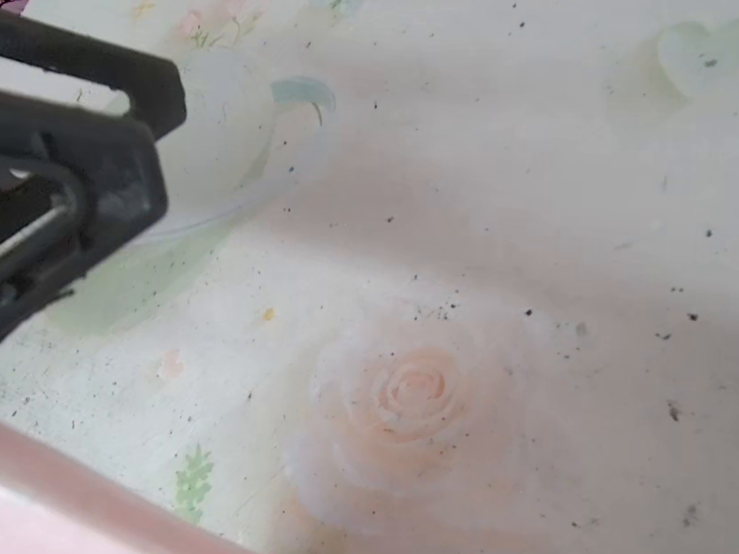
- farther from camera (the surface at 580,496 vs the surface at 679,240): the surface at 679,240
- depth of the surface at 522,495: 20 cm
- shallower of the surface at 699,395 and the surface at 330,106: the surface at 699,395
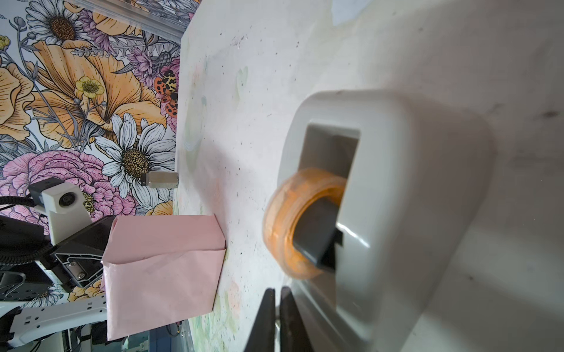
- farther from camera (the surface at 291,98 vs the surface at 52,297): the surface at 52,297
- depth of the surface at 223,109: 30 cm
- shallower of the surface at 486,60 and the surface at 235,233: the surface at 486,60
